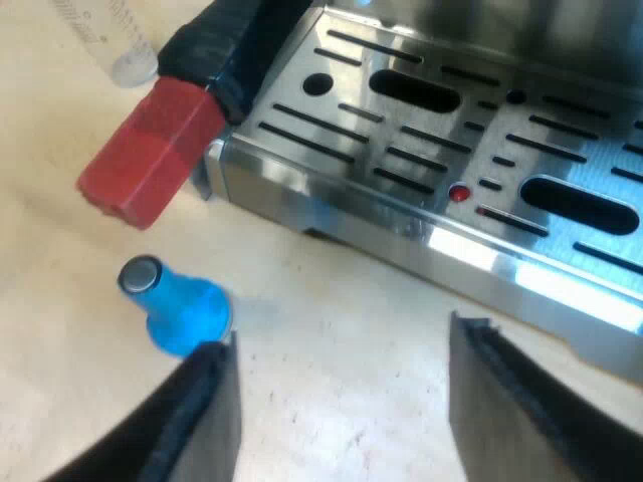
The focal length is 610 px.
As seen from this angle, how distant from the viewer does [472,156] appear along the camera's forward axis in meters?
0.331

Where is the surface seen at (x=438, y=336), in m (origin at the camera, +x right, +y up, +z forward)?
(0.061, -0.048, 0.347)

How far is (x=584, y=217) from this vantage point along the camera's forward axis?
30.7 cm

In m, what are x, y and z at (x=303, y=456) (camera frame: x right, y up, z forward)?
(-0.014, -0.110, 0.332)

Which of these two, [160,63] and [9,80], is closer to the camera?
[160,63]

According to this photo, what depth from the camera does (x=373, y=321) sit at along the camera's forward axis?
1.180 ft

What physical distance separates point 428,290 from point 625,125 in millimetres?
136

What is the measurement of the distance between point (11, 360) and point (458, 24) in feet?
1.138

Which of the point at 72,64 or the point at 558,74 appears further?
the point at 72,64

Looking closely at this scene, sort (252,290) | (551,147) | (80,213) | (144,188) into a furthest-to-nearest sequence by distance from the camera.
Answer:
(80,213), (252,290), (551,147), (144,188)

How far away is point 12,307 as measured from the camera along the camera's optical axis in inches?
16.49

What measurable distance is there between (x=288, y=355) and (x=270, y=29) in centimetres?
18.4

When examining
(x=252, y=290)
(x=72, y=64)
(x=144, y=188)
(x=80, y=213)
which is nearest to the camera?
(x=144, y=188)

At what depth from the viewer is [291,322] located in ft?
1.215

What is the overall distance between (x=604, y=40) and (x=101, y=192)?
0.257 meters

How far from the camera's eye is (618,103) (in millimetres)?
328

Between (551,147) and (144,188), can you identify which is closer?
(144,188)

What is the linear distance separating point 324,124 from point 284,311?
0.380 feet

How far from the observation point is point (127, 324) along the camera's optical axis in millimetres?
394

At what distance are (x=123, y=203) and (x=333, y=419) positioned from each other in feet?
0.528

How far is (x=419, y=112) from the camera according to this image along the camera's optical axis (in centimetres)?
35.3

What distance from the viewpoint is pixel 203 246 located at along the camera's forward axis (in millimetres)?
411

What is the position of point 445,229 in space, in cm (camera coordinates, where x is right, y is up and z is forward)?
(5.9, 1.2, 31.5)
